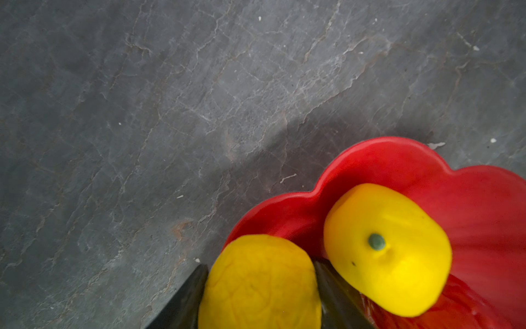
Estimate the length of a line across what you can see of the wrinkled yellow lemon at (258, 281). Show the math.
Real span ≈ 4.8 cm
Edges: (206, 281), (316, 281)
Span in the image = 316 − 206 = 110 px
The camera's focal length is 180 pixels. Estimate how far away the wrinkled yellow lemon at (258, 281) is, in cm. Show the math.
Depth = focal length × real span / span in the image = 180 × 4.8 / 110 = 7.9 cm
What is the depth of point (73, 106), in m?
0.144
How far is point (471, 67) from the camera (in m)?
0.161
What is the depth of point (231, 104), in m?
0.151
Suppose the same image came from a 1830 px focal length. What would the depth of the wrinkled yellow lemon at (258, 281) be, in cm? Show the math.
Depth = focal length × real span / span in the image = 1830 × 4.8 / 110 = 79.9 cm
